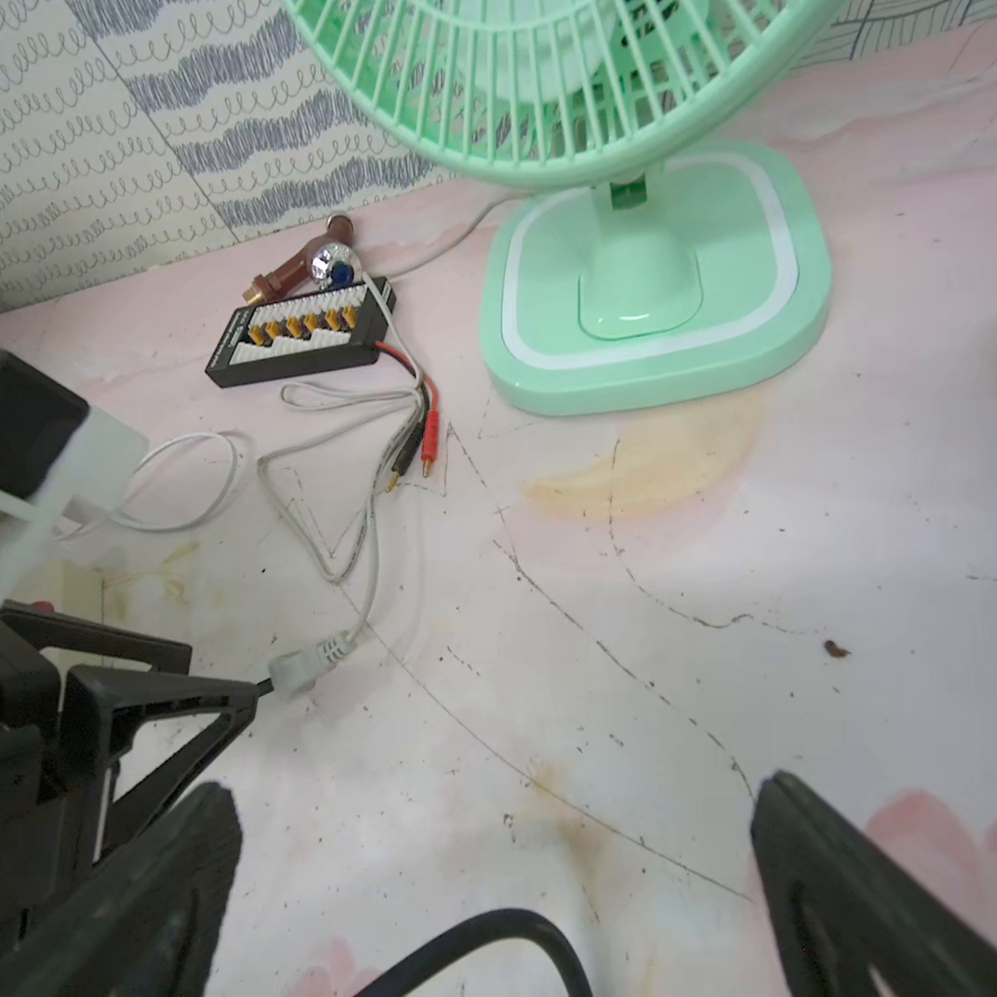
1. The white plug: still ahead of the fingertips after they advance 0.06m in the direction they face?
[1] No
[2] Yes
2
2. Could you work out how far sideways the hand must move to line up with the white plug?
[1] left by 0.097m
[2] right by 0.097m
1
